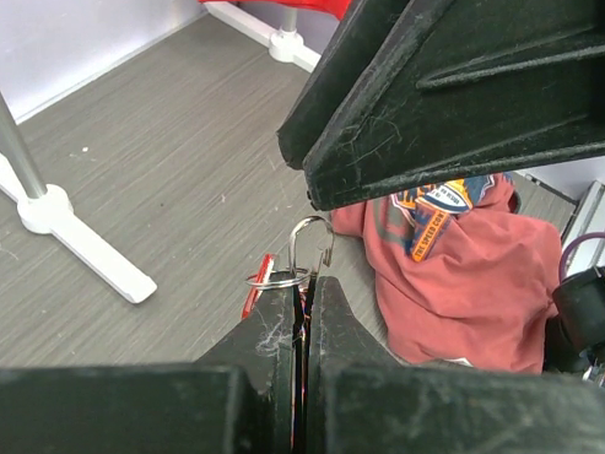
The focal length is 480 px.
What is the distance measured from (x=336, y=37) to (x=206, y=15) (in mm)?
836

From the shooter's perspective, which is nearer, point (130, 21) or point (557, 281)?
point (557, 281)

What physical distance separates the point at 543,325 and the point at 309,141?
0.49 m

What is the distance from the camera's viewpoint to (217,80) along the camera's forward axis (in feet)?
2.55

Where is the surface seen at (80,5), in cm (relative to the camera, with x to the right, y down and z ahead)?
(-32.0, -32.0, 69.2)

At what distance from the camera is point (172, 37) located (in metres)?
0.83

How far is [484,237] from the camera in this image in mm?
564

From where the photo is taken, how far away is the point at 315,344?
0.299 ft

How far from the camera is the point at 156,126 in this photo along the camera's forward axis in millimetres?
707

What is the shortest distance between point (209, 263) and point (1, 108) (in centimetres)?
26.8

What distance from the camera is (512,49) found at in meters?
0.11

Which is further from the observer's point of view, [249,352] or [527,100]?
[527,100]

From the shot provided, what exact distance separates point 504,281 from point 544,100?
0.48 m

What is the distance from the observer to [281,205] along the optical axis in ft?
2.13

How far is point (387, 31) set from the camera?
130 mm

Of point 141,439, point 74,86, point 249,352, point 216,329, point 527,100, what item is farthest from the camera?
point 74,86

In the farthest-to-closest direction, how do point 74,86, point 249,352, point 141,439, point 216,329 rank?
1. point 74,86
2. point 216,329
3. point 249,352
4. point 141,439

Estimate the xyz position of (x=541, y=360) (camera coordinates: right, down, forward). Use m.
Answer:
(0.263, 0.146, 0.519)

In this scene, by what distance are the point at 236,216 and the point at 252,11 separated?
17.30 inches

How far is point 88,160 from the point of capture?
2.168ft

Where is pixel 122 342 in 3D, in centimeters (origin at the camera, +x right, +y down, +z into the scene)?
(-19.7, 12.7, 52.3)

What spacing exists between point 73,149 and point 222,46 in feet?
1.04

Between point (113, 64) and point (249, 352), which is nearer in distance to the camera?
point (249, 352)
